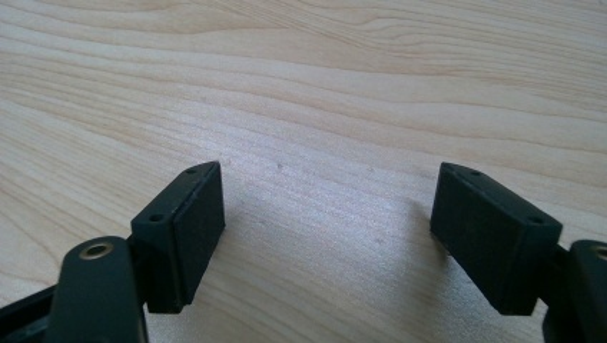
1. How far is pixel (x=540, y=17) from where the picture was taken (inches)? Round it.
7 inches.
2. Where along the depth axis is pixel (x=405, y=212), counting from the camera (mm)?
That's 141 millimetres.
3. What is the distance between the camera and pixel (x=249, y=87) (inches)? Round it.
Estimated at 7 inches.
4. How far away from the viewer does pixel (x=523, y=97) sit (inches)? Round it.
The depth is 6 inches.
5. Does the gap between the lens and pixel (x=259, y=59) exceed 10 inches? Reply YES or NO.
NO
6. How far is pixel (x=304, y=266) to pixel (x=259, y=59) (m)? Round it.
That's roughly 0.12 metres.
